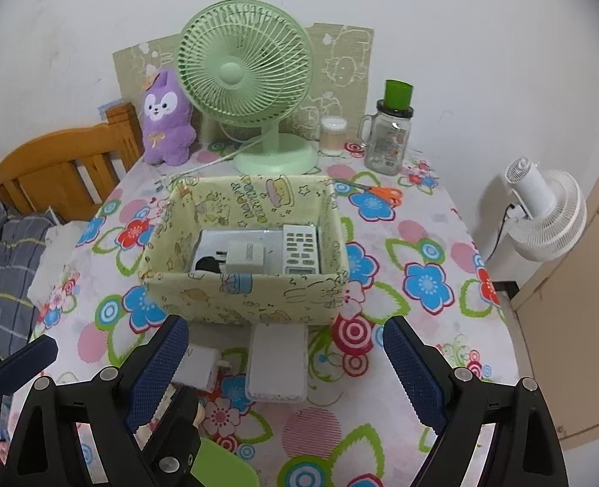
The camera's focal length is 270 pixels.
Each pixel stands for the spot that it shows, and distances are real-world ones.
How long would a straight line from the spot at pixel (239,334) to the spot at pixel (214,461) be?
145 mm.
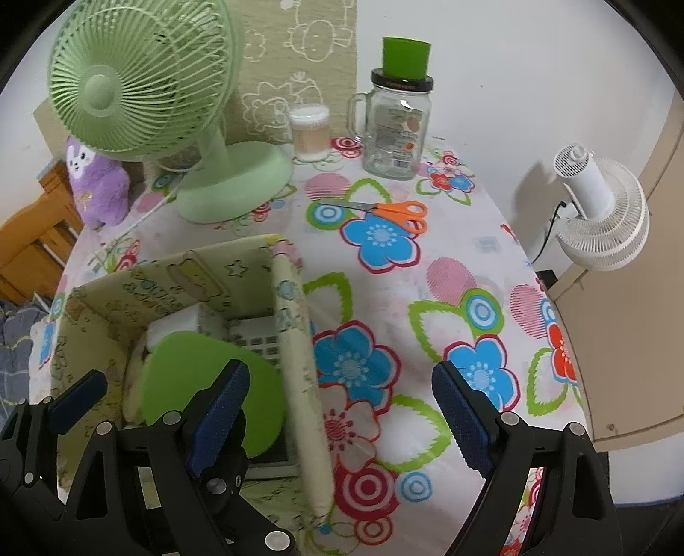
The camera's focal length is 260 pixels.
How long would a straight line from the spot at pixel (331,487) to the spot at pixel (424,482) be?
113 mm.
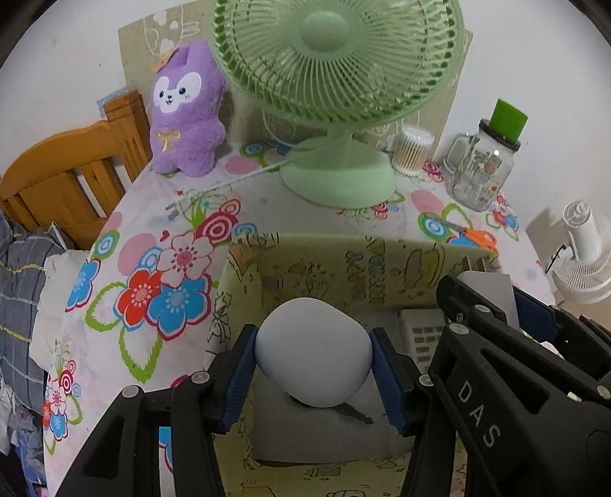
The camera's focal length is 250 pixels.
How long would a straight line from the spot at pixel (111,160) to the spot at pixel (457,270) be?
647 mm.
